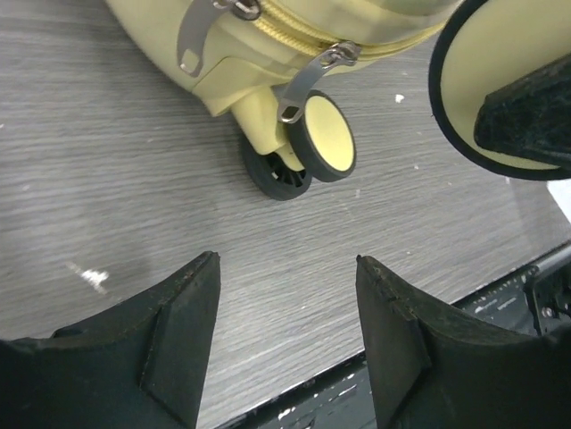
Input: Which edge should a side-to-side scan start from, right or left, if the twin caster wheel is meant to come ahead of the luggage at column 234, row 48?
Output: Right
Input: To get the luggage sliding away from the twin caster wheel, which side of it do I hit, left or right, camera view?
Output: Right
